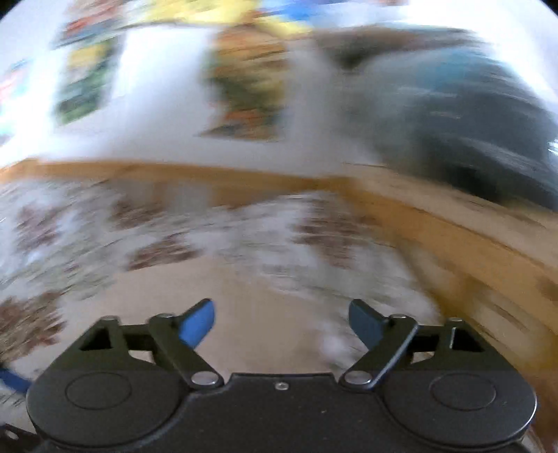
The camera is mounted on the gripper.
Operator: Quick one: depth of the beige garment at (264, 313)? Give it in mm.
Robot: 364 mm
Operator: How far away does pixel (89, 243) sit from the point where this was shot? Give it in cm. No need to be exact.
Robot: 50 cm
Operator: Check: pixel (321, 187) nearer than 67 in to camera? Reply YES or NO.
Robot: YES
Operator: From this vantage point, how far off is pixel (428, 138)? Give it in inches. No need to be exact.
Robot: 14 in
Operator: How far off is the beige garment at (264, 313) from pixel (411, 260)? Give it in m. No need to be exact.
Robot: 0.29 m
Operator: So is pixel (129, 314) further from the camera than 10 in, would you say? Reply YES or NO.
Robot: YES
